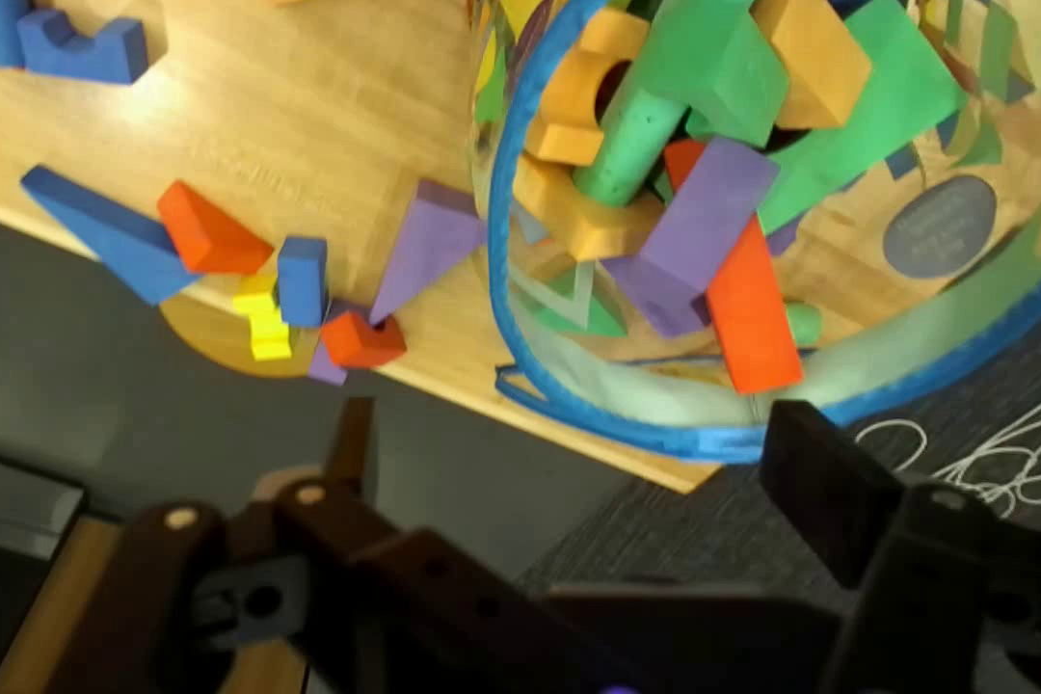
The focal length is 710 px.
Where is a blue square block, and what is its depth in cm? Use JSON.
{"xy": [302, 253], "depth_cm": 60.4}
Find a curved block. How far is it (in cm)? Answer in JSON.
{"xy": [105, 59], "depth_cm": 49.4}
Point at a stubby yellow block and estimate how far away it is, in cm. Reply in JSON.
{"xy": [824, 61], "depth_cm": 34.4}
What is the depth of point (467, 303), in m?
0.662
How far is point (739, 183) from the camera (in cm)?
34.8
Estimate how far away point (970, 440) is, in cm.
225.3
